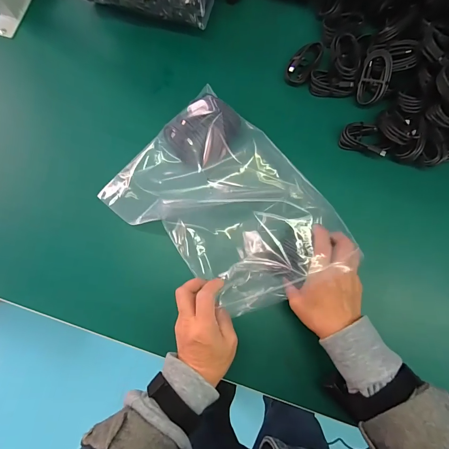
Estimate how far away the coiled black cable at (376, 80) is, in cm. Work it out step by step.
Edge pixels: (383, 48), (367, 105)
Physical size: about 8.9 cm
Size in pixels = sqrt((383 - 367)^2 + (105 - 48)^2) = 59 px
Focal length: about 290 px
Distance = focal length * physical size / size in pixels = 290 * 8.9 / 59 = 43.7 cm
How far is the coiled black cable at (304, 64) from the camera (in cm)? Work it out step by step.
Edge pixels: (317, 41), (290, 85)
Physical size: about 8.1 cm
Size in pixels = sqrt((317 - 290)^2 + (85 - 41)^2) = 52 px
Distance = focal length * physical size / size in pixels = 290 * 8.1 / 52 = 45.2 cm
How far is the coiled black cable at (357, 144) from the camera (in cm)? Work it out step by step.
Edge pixels: (339, 138), (389, 148)
Physical size: about 7.7 cm
Size in pixels = sqrt((389 - 339)^2 + (148 - 138)^2) = 51 px
Distance = focal length * physical size / size in pixels = 290 * 7.7 / 51 = 43.8 cm
